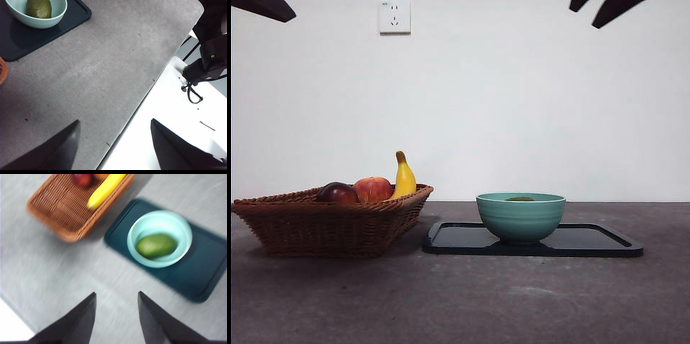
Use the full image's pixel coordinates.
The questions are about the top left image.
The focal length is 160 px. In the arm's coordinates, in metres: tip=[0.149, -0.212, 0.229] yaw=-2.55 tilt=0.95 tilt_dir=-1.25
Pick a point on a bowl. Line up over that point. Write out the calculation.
Bowl: pixel (53, 19)
Going straight down, the gripper lands at: (76, 157)
Offset right in the picture ≈ -0.088 m
Offset up in the picture ≈ 0.254 m
Picture right, in the arm's axes = (cos(yaw), sin(yaw)) = (cos(-2.55), sin(-2.55)) = (-0.830, -0.558)
Picture up, in the arm's axes = (-sin(yaw), cos(yaw)) = (0.558, -0.830)
Move = offset right × picture right + offset up × picture up = -0.088 × (-0.830, -0.558) + 0.254 × (0.558, -0.830) = (0.215, -0.162) m
New position = tip + move = (0.149, -0.212) + (0.215, -0.162) = (0.364, -0.374) m
Distance to move = √(0.215² + (-0.162)²) = 0.269 m
Lined up before the move (within 0.02 m)? 0.269 ≥ 0.02, so no
